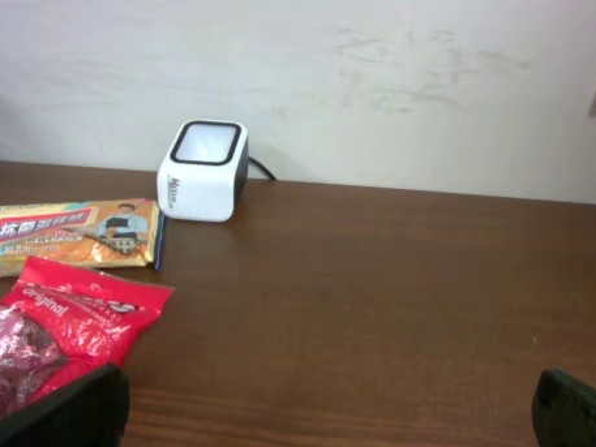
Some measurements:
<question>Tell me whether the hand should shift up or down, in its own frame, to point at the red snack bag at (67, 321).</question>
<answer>For pointing at the red snack bag at (67, 321), the required vertical shift in the end effector's frame is down.</answer>
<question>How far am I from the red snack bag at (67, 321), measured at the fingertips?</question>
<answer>The fingertips are 25.8 centimeters from the red snack bag at (67, 321).</answer>
